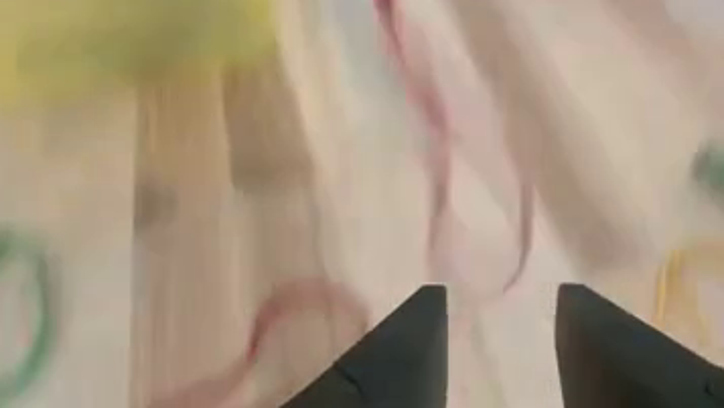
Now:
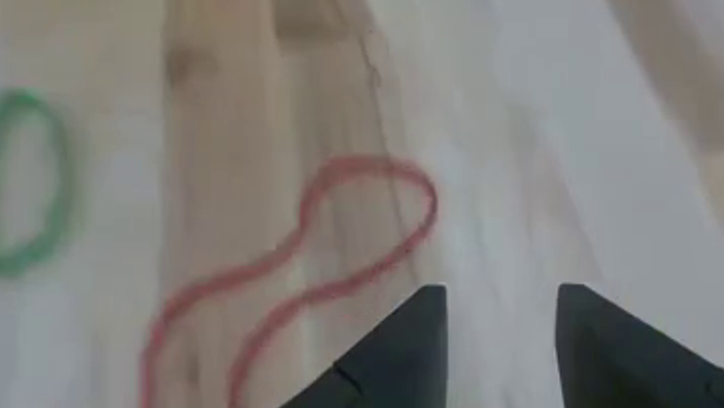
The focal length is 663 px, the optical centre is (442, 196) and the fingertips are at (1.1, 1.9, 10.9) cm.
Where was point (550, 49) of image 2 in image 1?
[464, 187]
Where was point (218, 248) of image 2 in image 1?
[178, 374]
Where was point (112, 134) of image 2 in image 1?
[87, 266]
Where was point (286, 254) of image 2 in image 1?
[238, 380]
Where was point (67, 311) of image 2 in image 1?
out of view
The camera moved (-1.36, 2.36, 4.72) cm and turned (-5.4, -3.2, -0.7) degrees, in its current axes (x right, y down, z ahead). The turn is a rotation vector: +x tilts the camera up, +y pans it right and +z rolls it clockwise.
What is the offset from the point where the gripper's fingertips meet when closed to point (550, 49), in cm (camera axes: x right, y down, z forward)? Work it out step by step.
In image 1: (464, 187)
Lens distortion: small
Corrected for the turn = (464, 187) rotated by (5.4, 3.2, 0.7) degrees = (502, 125)
Shift in y = 125 - 49 = 76 px
Pixels from centre = 125 - 196 = -71 px
Depth = (focal length · move down - pixels from centre · move ahead) / shift = (663 · 2.36 - (-71) · 4.72) / 76 = (1564.68 - (-335.12)) / 76 = 1899.8 / 76 = 25.0 cm
Right of the camera = (x - centre x) · depth / focal length = (550 - 442) · 25.0 / 663 = 4.1 cm
Down from the camera = (y - centre y) · depth / focal length = (49 - 196) · 25.0 / 663 = -5.5 cm
Offset = (right, down, depth) - fingertips = (4.1, -5.5, 25.0) - (1.1, 1.9, 10.9) = (3.0, -7.4, 14.1) cm
Is that point where the fingertips would close? no
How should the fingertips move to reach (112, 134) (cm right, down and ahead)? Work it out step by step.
In image 1: (87, 266)
Lens distortion: small
Corrected for the turn = (87, 266) rotated by (5.4, 3.2, 0.7) degrees = (135, 198)
Shift in y = 198 - 134 = 64 px
Pixels from centre = 198 - 196 = 2 px
Depth = (focal length · move down - pixels from centre · move ahead) / shift = (663 · 2.36 - 2 · 4.72) / 64 = (1564.68 - 9.44) / 64 = 1555.24 / 64 = 24.3 cm
Right of the camera = (x - centre x) · depth / focal length = (112 - 442) · 24.3 / 663 = -12.1 cm
Down from the camera = (y - centre y) · depth / focal length = (134 - 196) · 24.3 / 663 = -2.3 cm
Offset = (right, down, depth) - fingertips = (-12.1, -2.3, 24.3) - (1.1, 1.9, 10.9) = (-13.2, -4.2, 13.4) cm
Is that point where the fingertips would close? no
